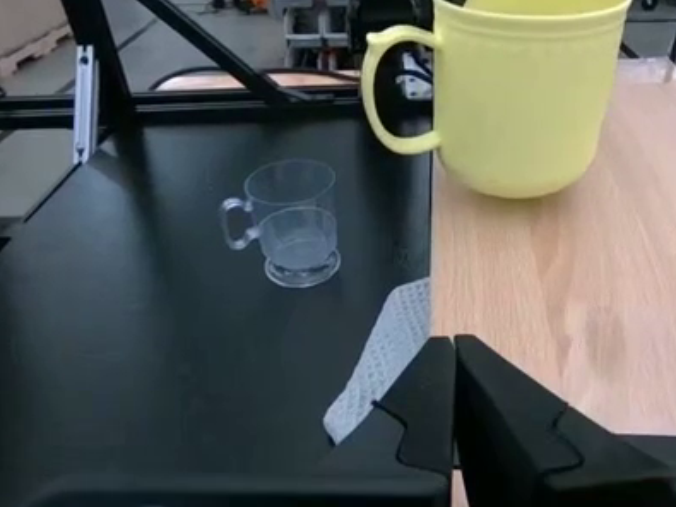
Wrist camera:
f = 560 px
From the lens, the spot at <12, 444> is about 14.8 inches away.
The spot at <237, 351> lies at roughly 16.6 inches from the camera.
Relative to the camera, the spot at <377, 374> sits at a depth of 14.9 inches.
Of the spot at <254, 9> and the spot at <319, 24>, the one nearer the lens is the spot at <319, 24>.
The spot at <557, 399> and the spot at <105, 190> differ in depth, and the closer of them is the spot at <557, 399>.
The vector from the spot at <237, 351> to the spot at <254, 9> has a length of 169.7 inches.
